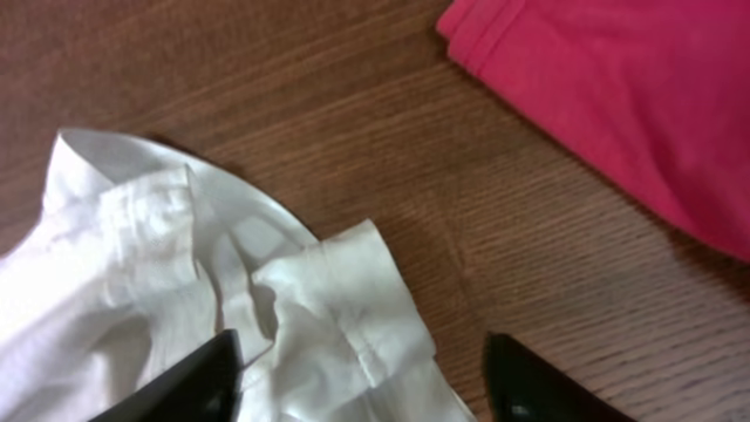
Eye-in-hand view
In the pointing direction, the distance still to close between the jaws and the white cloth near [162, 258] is 4.1cm.
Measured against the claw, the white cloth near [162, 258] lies left.
